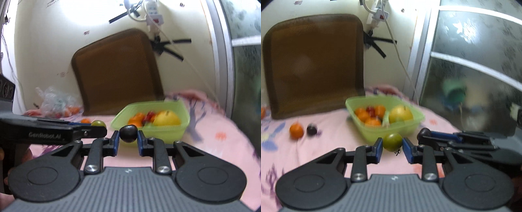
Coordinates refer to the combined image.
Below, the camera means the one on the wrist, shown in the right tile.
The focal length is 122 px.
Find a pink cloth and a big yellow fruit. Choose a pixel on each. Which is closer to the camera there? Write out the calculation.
Pink cloth: pixel (329, 143), depth ≈ 22.6 cm
Big yellow fruit: pixel (400, 114), depth ≈ 29.5 cm
Depths: 22.6 < 29.5
Closer to the camera: pink cloth
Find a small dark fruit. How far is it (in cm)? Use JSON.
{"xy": [311, 129], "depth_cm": 23.0}
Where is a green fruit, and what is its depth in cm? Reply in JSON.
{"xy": [392, 142], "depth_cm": 14.2}
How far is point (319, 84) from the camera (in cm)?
35.8
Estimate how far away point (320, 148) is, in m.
0.205
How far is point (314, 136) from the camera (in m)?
0.232
